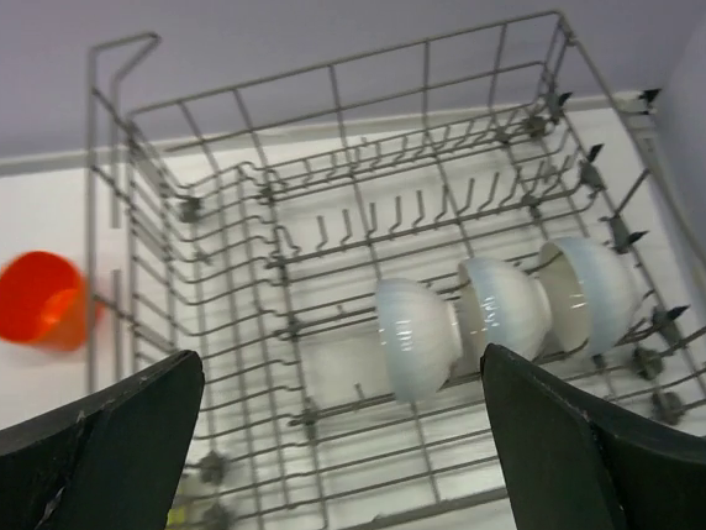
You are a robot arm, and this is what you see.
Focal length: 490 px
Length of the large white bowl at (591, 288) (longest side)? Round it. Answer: 0.10 meters
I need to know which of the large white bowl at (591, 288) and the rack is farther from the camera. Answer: the rack
